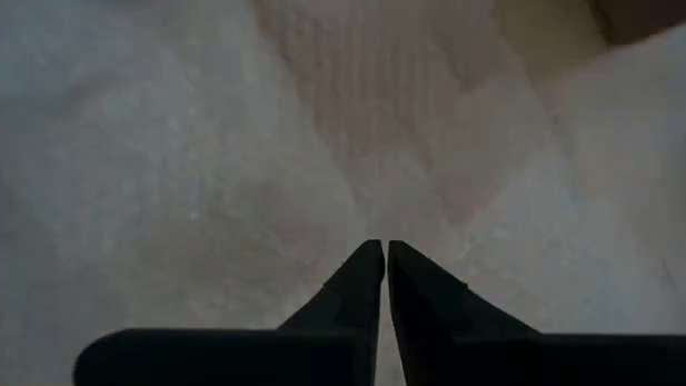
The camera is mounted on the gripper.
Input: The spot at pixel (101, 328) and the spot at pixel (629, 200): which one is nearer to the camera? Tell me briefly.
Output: The nearer one is the spot at pixel (101, 328).
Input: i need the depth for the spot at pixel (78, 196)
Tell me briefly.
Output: Depth: 14 cm.
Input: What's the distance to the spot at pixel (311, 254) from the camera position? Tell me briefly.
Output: It's about 16 cm away.
